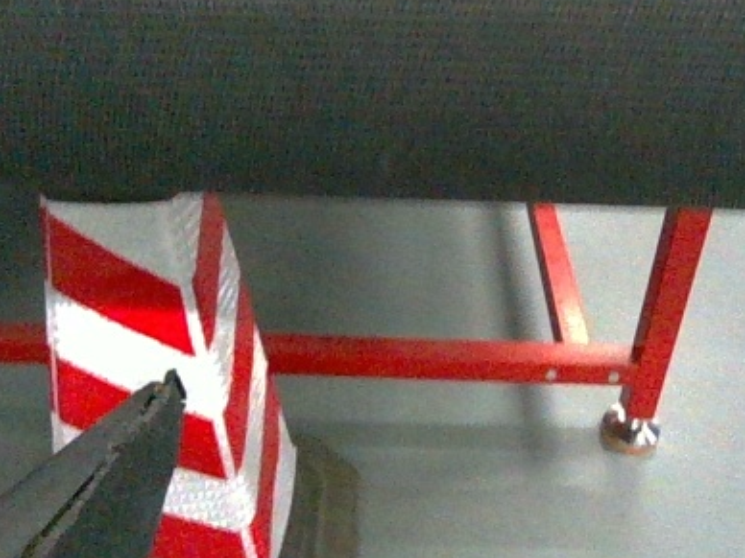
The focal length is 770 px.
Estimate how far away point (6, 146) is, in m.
0.158
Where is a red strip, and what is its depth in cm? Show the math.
Position in the image: (100, 280)
Opposite edges: (48, 250), (187, 328)
Size in pixels = sqrt((187 - 48)**2 + (328 - 250)**2) = 159 px
Physical size ~ 11.8 cm
Distance from the camera = focal length * physical size / size in pixels = 770 * 11.8 / 159 = 57.1 cm
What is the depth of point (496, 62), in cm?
14.8
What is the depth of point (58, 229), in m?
0.567
